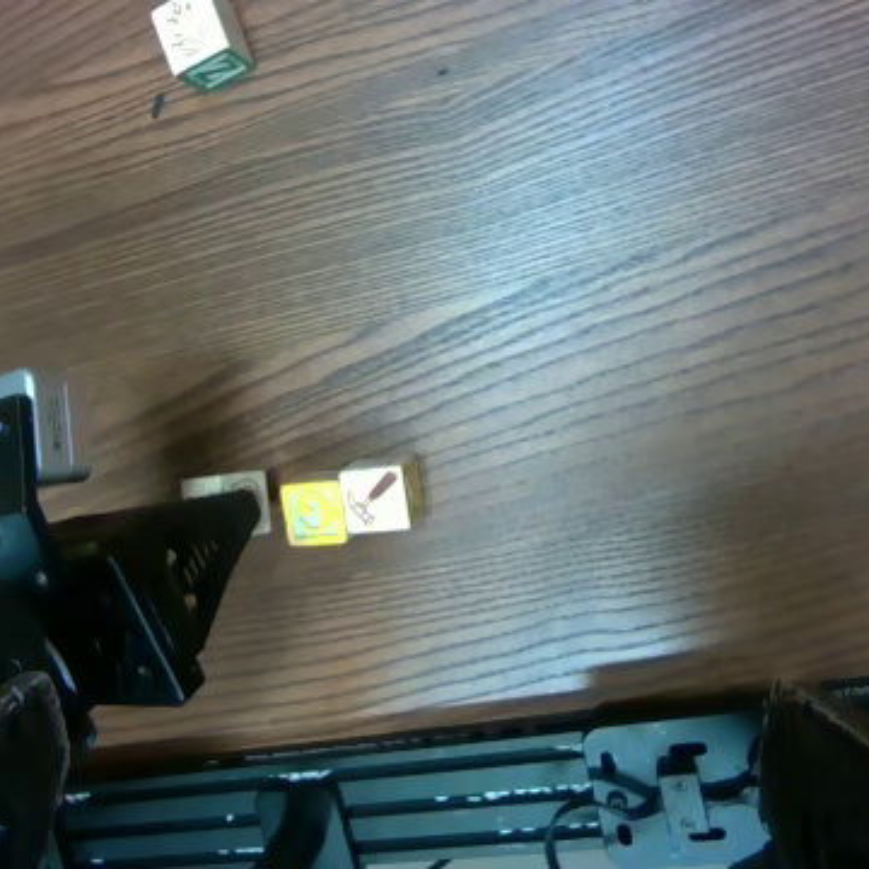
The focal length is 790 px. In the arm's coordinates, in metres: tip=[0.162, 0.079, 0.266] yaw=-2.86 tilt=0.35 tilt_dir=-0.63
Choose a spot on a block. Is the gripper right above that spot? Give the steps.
Block: pixel (203, 44)
Spot straight below the gripper: (542, 416)
Gap right in the image ≈ -0.152 m
Gap up in the image ≈ 0.165 m
Image right, in the arm's axes = (cos(yaw), sin(yaw)) = (cos(-2.86), sin(-2.86)) = (-0.961, -0.278)
Image up, in the arm's axes = (-sin(yaw), cos(yaw)) = (0.278, -0.961)
Move = gap right · image right + gap up · image up = -0.152 · (-0.961, -0.278) + 0.165 · (0.278, -0.961) = (0.192, -0.116) m
New position = tip + move = (0.162, 0.079) + (0.192, -0.116) = (0.354, -0.037) m
Distance to move = √(0.192² + (-0.116)²) = 0.224 m
Lined up (within 0.02 m)? 0.224 ≥ 0.02, so no
